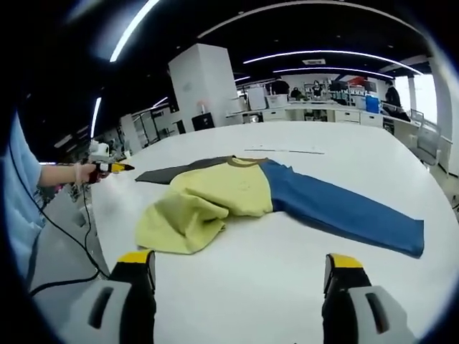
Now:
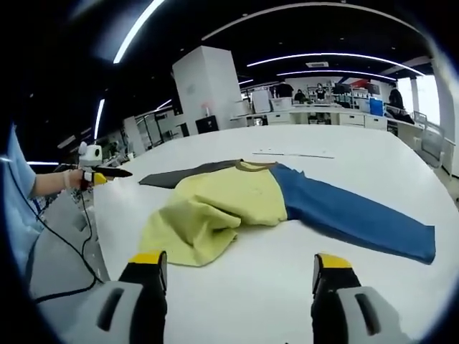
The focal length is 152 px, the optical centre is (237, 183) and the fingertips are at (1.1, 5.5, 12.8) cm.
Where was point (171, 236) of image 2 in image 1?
[164, 228]
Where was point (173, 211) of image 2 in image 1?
[166, 204]
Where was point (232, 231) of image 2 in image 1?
[220, 221]
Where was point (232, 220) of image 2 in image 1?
[220, 211]
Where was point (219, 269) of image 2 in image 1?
[209, 257]
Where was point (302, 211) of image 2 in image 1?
[288, 203]
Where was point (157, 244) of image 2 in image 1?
[152, 235]
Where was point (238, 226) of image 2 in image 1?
[226, 216]
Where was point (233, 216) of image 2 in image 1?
[221, 208]
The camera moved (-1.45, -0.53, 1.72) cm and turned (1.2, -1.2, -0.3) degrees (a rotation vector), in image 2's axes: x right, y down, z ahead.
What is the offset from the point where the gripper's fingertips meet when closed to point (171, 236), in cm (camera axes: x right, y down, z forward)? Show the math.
Same point in image 1: (164, 228)
Lens distortion: too large to triangulate
Depth by eye ≈ 23.8 cm
Right of the camera ≈ -11.7 cm
Down from the camera ≈ 9.5 cm
Offset = (right, down, depth) − fingertips = (-11.7, 9.5, 23.8) − (1.1, 5.5, 12.8) = (-12.8, 4.0, 11.0) cm
Between the fingers? no
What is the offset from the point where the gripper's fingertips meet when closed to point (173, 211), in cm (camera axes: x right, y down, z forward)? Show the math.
Same point in image 1: (166, 204)
Lens distortion: small
With the camera's turn undone = (166, 204) rotated by (-1.2, 1.2, 0.3) degrees = (170, 207)
Shift in y = 207 − 211 = -4 px, too small to triangulate
Depth by eye ≈ 23.9 cm
Right of the camera ≈ -10.9 cm
Down from the camera ≈ 4.9 cm
Offset = (right, down, depth) − fingertips = (-10.9, 4.9, 23.9) − (1.1, 5.5, 12.8) = (-12.0, -0.6, 11.1) cm
Between the fingers? no
